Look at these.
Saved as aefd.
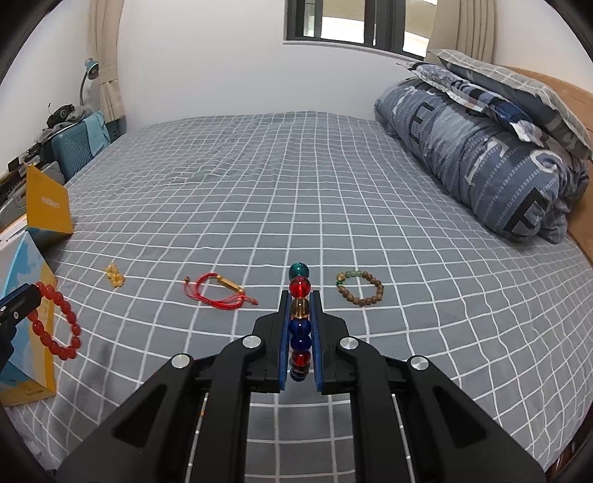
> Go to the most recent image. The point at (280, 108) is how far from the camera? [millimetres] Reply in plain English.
The range from the camera to the point at (280, 108) is 980 millimeters.
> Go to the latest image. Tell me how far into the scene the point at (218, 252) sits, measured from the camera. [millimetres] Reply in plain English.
The z-distance from the camera to the point at (218, 252) is 332 millimeters.
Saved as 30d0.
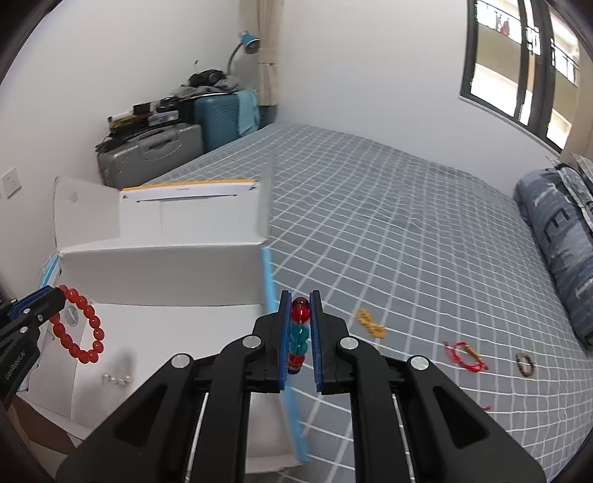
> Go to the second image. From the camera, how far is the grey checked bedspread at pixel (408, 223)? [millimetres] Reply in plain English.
The z-distance from the camera to the grey checked bedspread at pixel (408, 223) is 607 millimeters.
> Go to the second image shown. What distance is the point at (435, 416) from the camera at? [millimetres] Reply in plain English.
The point at (435, 416) has a depth from the camera of 40 millimeters.
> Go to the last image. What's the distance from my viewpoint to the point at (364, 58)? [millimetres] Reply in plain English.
Seen from the camera, the point at (364, 58) lies at a depth of 837 millimeters.
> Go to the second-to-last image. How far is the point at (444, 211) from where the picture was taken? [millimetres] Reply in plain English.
The z-distance from the camera to the point at (444, 211) is 481 millimeters.
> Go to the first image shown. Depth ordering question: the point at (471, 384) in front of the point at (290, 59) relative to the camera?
Yes
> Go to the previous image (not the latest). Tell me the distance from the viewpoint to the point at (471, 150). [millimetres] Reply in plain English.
Relative to the camera, the point at (471, 150) sits at a depth of 420 millimeters.
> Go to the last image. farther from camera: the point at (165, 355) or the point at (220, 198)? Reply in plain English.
Comparing how far the point at (165, 355) and the point at (220, 198) are from the camera, the farther is the point at (220, 198).
